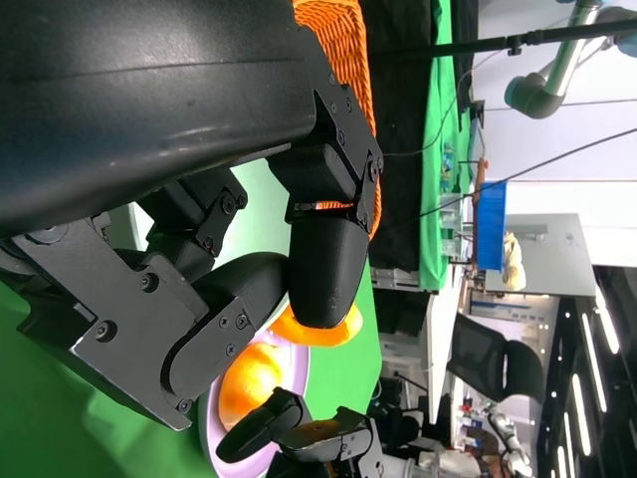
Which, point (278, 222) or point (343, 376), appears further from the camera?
point (343, 376)

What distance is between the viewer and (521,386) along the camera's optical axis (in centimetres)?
179.4

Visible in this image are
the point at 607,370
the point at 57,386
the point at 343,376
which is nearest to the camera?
the point at 57,386

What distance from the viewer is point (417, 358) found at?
145.3 centimetres

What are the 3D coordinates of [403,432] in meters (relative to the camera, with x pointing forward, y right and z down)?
(3.125, 0.632, 1.550)

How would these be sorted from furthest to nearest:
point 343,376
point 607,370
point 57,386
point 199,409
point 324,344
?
point 607,370 → point 343,376 → point 324,344 → point 199,409 → point 57,386

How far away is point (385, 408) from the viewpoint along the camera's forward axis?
3232 millimetres

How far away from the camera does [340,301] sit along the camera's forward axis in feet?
0.418

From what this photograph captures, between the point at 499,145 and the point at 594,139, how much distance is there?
403 millimetres

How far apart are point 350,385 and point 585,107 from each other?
170.2 centimetres

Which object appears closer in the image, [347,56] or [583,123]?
[347,56]

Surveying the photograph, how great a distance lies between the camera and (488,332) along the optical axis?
2.097 m

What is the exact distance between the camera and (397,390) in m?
3.194

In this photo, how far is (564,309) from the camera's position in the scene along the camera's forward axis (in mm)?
4896

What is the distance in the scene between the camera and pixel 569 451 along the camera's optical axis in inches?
170.86

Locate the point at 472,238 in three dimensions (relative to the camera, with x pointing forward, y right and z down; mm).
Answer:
(1153, 435, -4)

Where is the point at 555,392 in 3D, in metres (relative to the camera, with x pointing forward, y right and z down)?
(4.604, 2.752, 1.822)

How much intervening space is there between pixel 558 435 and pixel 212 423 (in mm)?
5358

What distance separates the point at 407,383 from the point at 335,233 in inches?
145.25

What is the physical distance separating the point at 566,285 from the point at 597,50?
0.812m

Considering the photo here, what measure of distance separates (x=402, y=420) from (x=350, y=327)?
3.175 meters

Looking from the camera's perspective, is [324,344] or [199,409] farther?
[324,344]

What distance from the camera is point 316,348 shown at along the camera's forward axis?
0.581 meters
